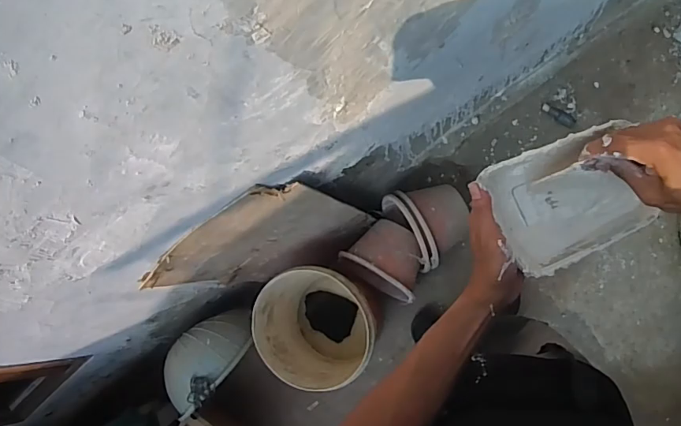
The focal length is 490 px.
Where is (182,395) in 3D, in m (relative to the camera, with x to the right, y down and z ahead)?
(-0.465, 0.496, 1.221)

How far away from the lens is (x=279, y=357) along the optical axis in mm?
1260

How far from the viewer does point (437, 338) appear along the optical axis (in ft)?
1.460

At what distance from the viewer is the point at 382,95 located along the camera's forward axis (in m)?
0.881

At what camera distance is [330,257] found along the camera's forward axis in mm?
1402

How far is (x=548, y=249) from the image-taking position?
17.94 inches

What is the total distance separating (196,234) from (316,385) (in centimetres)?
50.4

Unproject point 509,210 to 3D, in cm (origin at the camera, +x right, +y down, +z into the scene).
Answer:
(17.2, -0.1, 47.2)

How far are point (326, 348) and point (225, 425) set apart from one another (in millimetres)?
475

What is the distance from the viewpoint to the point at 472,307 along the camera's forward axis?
0.445 m

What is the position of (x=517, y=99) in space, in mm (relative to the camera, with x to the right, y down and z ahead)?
(553, -359, 1420)

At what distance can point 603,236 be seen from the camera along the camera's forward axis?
0.435m

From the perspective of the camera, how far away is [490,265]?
432mm

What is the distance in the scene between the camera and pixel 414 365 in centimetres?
44.1

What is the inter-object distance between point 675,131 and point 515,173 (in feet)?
0.585
